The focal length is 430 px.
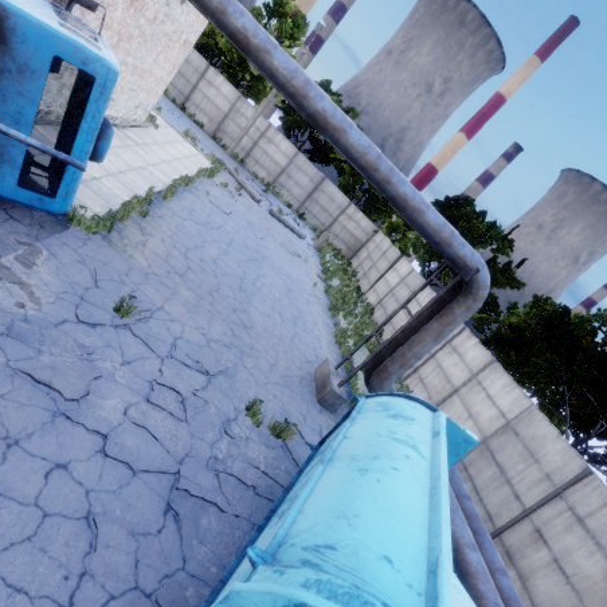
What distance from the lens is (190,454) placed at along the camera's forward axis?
252 inches

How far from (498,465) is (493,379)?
3.54 m

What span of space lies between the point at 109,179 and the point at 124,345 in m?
7.30

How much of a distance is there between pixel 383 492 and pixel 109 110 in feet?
55.4

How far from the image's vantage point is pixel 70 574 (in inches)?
156

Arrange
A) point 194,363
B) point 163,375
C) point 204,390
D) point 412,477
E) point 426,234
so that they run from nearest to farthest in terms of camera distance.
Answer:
point 412,477 < point 163,375 < point 204,390 < point 194,363 < point 426,234

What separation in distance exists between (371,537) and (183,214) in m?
13.5

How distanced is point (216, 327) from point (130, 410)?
4.37 metres

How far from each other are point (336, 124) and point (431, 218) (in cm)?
288

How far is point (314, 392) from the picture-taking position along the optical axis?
11718mm

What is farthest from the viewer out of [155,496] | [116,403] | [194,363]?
[194,363]

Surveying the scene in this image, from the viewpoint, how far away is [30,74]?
6609 millimetres

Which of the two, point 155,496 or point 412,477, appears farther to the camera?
point 155,496

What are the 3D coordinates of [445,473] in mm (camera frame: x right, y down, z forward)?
(1775, 2151, 5286)

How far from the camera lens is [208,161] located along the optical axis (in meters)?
25.9

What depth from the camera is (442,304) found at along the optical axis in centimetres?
1155

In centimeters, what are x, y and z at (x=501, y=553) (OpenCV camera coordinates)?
(506, 644, 1061)

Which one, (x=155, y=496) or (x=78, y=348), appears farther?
(x=78, y=348)

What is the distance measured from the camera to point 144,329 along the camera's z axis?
813 centimetres

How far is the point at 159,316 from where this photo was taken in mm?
8888

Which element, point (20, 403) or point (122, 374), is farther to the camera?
point (122, 374)

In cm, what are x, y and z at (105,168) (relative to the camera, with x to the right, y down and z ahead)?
(-594, -397, 1307)

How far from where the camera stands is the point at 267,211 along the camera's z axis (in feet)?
91.5
